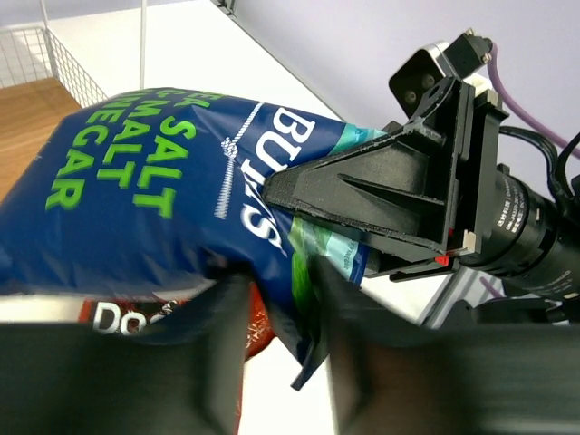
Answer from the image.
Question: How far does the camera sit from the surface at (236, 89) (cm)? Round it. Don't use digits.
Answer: sixty centimetres

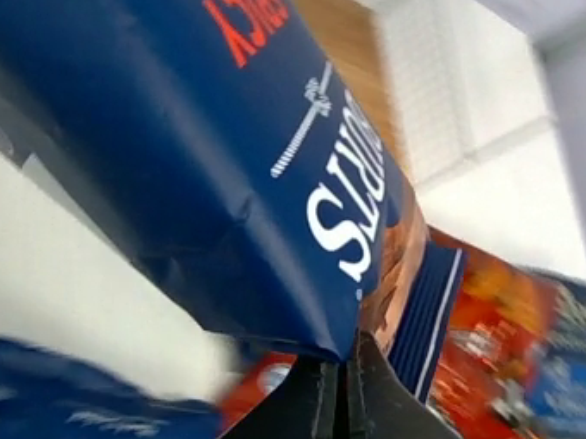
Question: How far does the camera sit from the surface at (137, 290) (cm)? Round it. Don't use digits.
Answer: thirty-nine centimetres

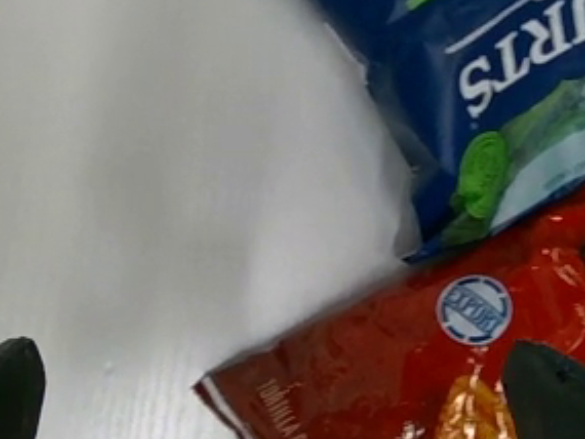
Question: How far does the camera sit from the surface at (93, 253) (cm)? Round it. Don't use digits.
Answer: twenty-six centimetres

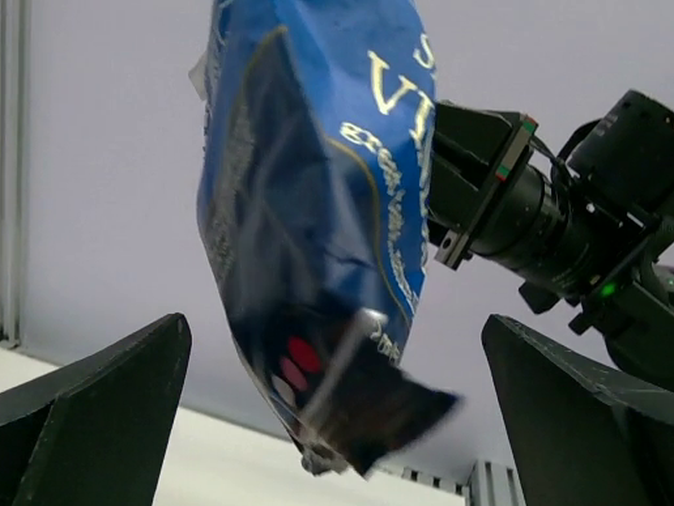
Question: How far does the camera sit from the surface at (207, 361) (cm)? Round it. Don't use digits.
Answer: seventy-four centimetres

